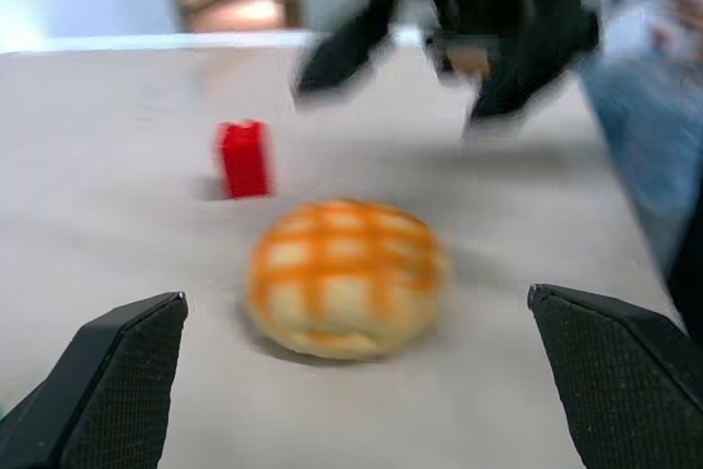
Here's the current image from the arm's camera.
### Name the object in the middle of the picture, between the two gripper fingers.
A round bun, possibly a toy

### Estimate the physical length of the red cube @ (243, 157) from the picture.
48 millimeters.

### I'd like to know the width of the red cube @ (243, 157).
31 millimeters.

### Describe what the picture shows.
A blurry view of a pale tabletop holding a round bun with an orange crisscross pattern and a small red object, with dark gripper fingers at the lower edges and another dark gripper-like shape at the top.

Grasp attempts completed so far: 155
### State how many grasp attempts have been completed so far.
155 grasp attempts

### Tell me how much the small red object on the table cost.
I can't tell its price from the photo.

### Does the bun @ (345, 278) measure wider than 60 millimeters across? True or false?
True.

